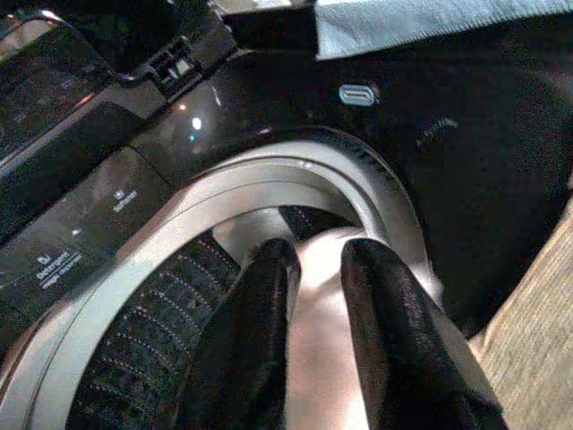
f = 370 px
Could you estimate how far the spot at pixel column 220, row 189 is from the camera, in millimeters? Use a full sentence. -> The range from the camera to the spot at pixel column 220, row 189 is 432 mm.
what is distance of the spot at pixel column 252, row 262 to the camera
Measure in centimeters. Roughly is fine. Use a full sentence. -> In this image, the depth of the spot at pixel column 252, row 262 is roughly 9 cm.
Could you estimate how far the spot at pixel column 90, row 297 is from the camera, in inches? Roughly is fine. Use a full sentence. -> The camera is separated from the spot at pixel column 90, row 297 by 15 in.
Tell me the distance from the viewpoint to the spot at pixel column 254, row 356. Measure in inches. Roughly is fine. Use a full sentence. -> The camera is separated from the spot at pixel column 254, row 356 by 2 in.
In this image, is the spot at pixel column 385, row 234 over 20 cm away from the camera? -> yep
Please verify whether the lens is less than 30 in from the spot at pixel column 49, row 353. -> yep
